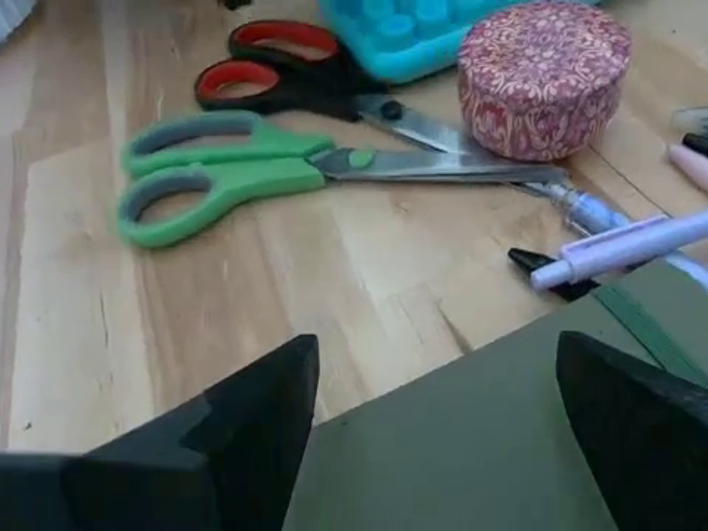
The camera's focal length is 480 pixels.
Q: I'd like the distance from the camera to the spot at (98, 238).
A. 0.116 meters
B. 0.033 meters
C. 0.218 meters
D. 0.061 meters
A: C.
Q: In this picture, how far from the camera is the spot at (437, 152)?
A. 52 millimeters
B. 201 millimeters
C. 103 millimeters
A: B.
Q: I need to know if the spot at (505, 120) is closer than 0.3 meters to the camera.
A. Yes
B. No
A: A.
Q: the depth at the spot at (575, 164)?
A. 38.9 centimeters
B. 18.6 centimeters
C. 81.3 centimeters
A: B.
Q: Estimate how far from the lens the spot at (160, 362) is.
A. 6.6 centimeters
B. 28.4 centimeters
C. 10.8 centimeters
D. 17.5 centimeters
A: D.
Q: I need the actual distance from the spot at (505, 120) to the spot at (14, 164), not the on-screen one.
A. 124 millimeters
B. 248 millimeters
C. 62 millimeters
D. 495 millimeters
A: B.
